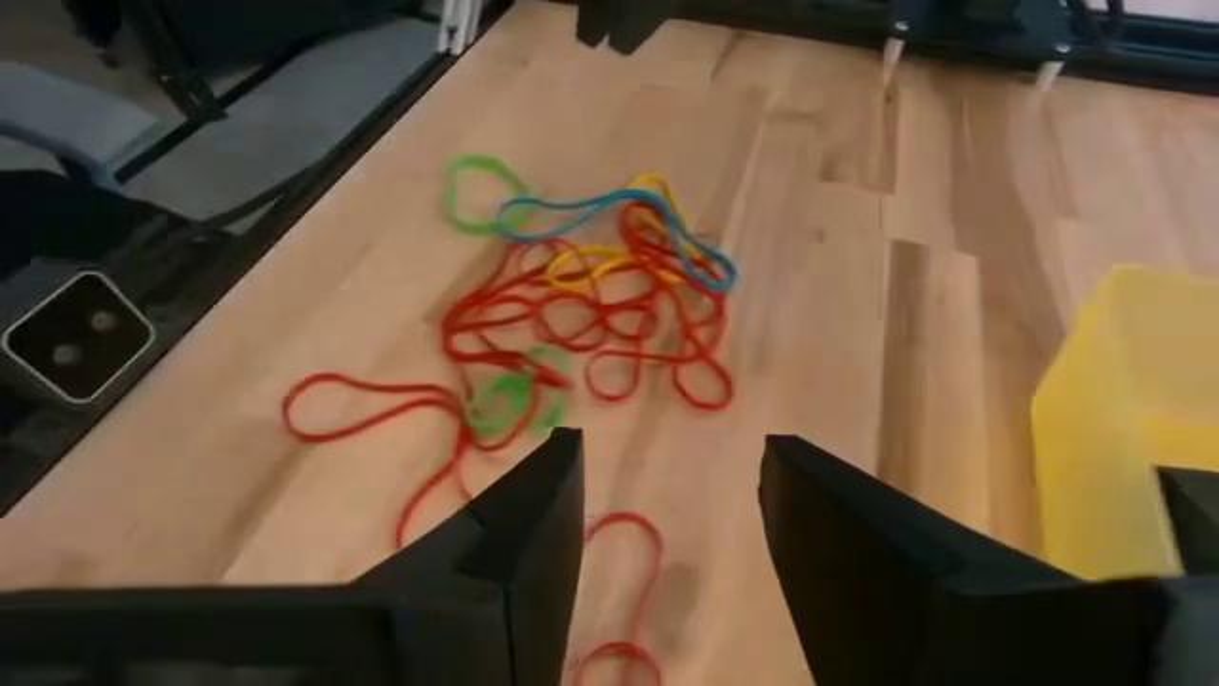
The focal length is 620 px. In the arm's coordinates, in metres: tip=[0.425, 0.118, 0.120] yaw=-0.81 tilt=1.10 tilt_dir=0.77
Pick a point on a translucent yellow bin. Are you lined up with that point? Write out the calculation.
Translucent yellow bin: at (1128, 391)
Where the gripper would land if lowered straight down: (661, 655)
Gap right in the picture ~ 0.151 m
Gap up in the picture ~ 0.062 m
Picture right, in the arm's axes = (cos(yaw), sin(yaw)) = (cos(-0.81), sin(-0.81)) = (0.689, -0.724)
Picture up, in the arm's axes = (-sin(yaw), cos(yaw)) = (0.724, 0.689)
Move = gap right * picture right + gap up * picture up = 0.151 * (0.689, -0.724) + 0.062 * (0.724, 0.689) = (0.149, -0.067) m
New position = tip + move = (0.425, 0.118) + (0.149, -0.067) = (0.574, 0.051) m
Length of the move = sqrt(0.149**2 + (-0.067)**2) = 0.163 m
Lined up (within 0.02 m)? 0.163 >= 0.02, so no
